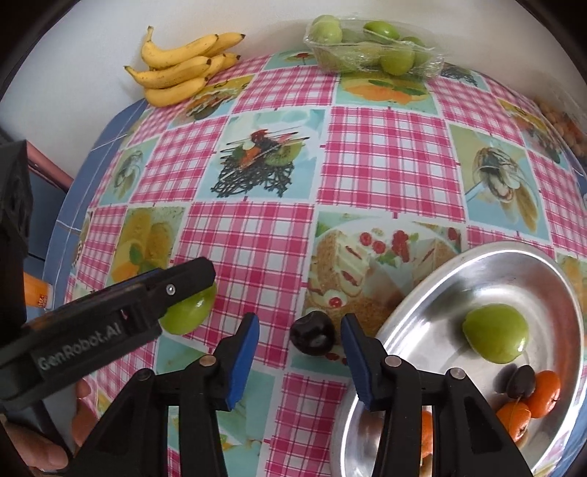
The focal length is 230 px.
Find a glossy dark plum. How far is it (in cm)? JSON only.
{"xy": [312, 333], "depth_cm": 12.7}
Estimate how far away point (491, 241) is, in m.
0.132
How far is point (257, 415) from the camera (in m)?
0.136
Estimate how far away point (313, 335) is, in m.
0.127
